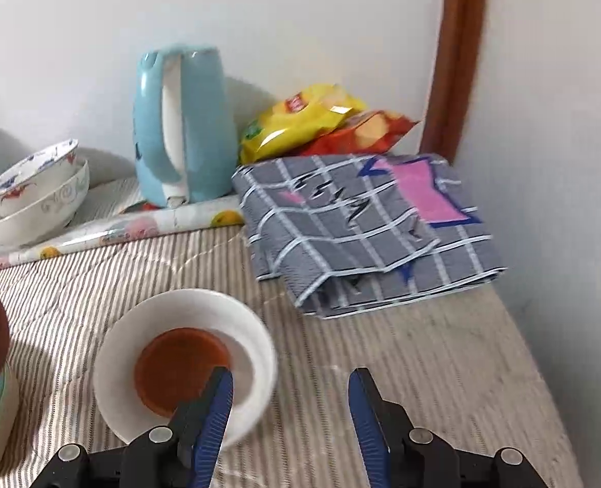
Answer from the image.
Q1. Tell me the distance from the viewpoint to pixel <354, 86>.
A1. 0.486 m

Q2. Does pixel <84, 335> lie farther from the camera than pixel <167, 260>? Reply YES or NO.
A2. NO

Q3. In this picture, how far from the camera is the white plate located at <181, 315>?
A3. 0.218 m

Q4. Is the striped bed located at <335, 407> less than 0.1 m from the camera? Reply YES or NO.
A4. NO

Q5. How far off is pixel <354, 86> from the striped bed located at <335, 407>?
A5. 0.482 m

Q6. Let me know the depth of pixel <399, 479>.
A6. 0.058 m

Q7. Tell me how far into the scene pixel <470, 435> sits, measured from the camera.
A7. 0.193 m

Q8. Camera distance of pixel <415, 86>?
A8. 0.498 m

